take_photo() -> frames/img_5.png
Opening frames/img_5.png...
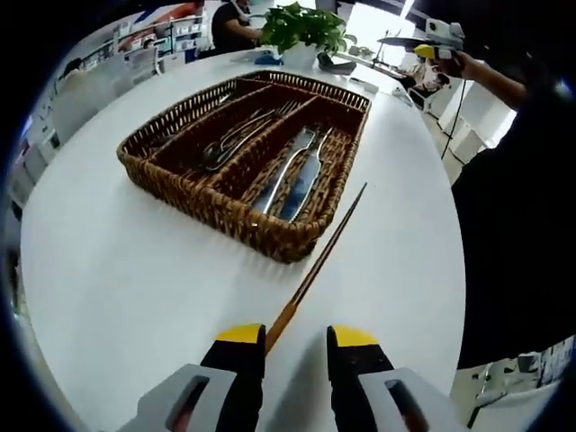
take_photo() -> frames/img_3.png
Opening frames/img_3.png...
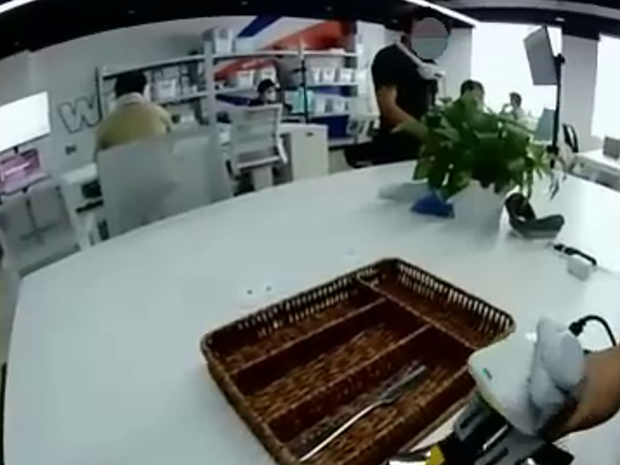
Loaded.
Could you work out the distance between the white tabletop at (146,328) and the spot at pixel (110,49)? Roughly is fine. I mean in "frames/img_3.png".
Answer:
About 195 in
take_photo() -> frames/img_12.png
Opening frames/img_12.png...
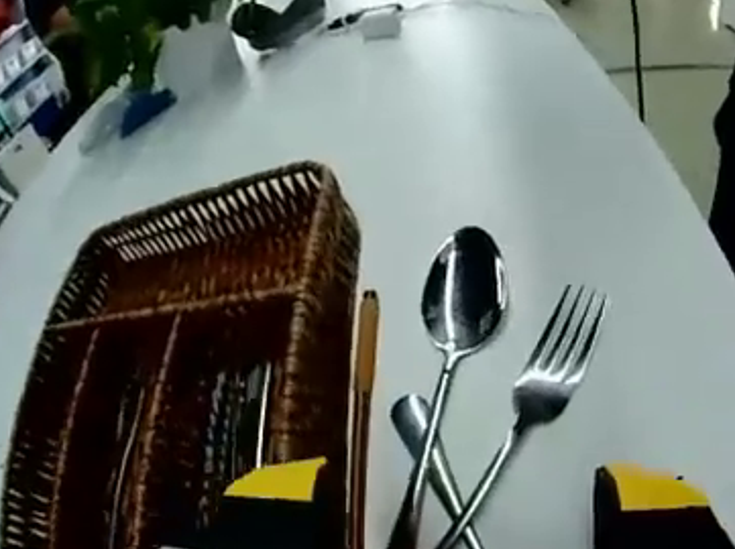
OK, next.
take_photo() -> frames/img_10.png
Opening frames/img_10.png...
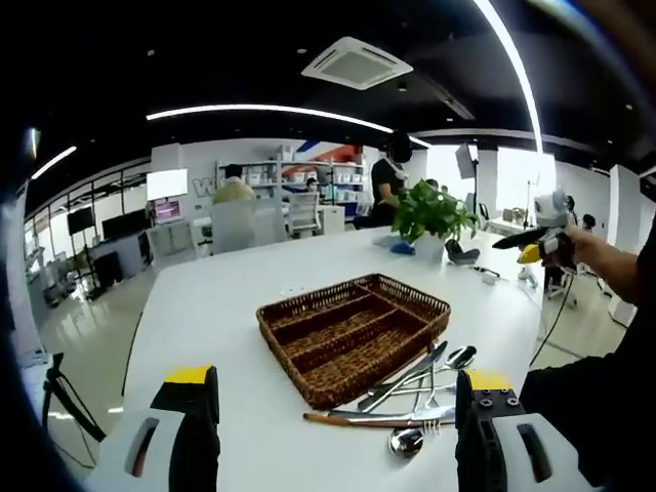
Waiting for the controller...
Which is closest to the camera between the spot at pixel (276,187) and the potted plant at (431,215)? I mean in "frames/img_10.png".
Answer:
The potted plant at (431,215)
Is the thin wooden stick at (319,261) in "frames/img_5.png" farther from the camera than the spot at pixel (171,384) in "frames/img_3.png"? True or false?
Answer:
False
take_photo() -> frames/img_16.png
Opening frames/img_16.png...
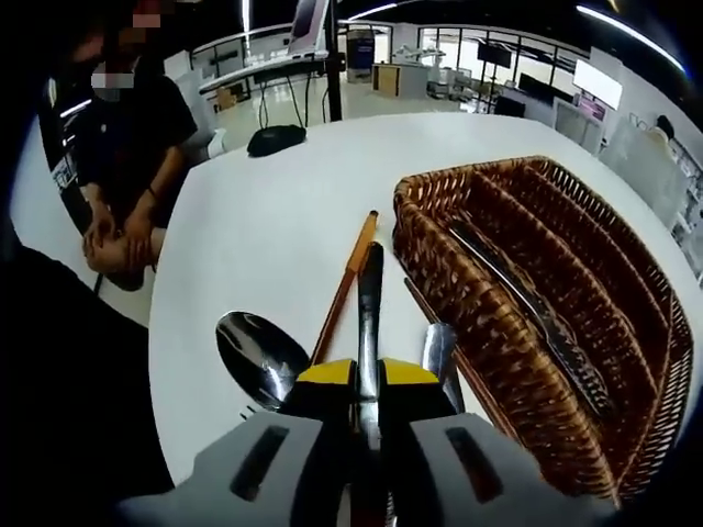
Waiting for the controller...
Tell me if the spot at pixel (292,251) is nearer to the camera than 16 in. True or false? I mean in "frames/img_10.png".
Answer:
False
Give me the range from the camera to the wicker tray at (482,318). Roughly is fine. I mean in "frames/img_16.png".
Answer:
About 4 in
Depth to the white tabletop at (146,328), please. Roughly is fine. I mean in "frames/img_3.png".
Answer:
About 21 in
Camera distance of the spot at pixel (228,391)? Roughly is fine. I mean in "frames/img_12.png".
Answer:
About 9 in
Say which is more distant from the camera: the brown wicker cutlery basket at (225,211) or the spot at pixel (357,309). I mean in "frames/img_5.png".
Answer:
The spot at pixel (357,309)
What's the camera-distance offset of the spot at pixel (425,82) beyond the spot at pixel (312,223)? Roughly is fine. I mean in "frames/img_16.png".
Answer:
About 144 in
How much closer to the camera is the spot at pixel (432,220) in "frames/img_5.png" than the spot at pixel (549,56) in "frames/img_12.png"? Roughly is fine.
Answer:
6 in
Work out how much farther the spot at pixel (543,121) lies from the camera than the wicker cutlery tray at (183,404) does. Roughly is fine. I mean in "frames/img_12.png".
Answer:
About 4 in
